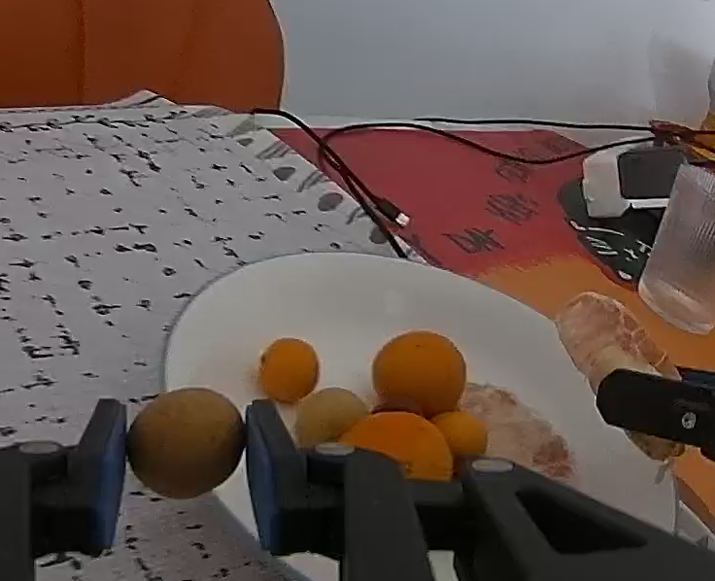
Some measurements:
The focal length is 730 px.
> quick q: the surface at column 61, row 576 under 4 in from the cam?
No
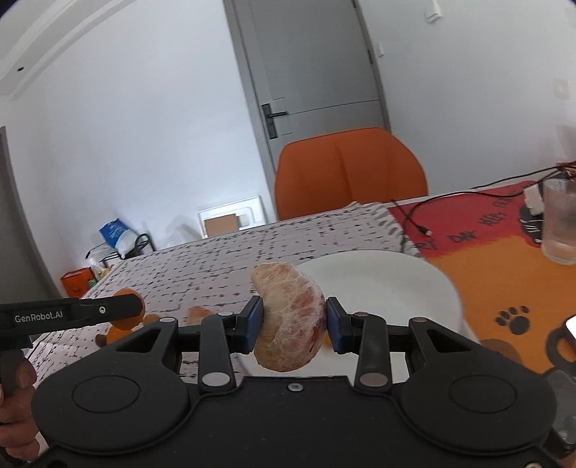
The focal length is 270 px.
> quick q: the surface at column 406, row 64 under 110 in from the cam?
Yes
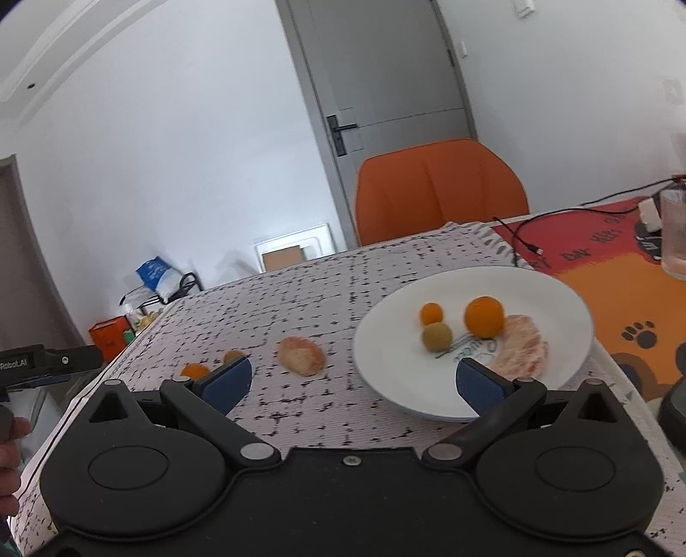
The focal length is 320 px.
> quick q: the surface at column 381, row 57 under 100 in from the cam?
Yes
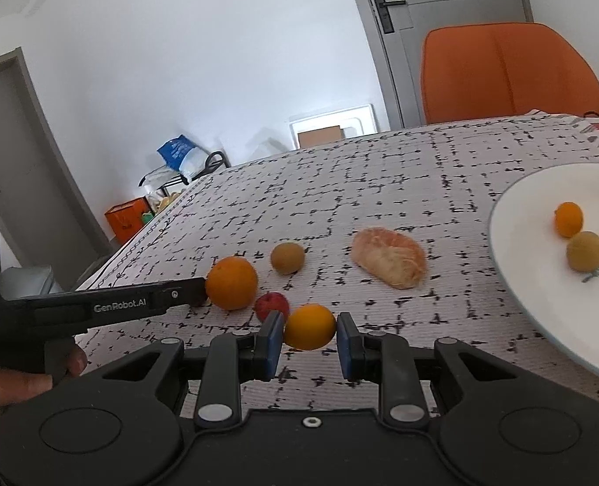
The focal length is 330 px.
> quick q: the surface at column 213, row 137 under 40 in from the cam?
No
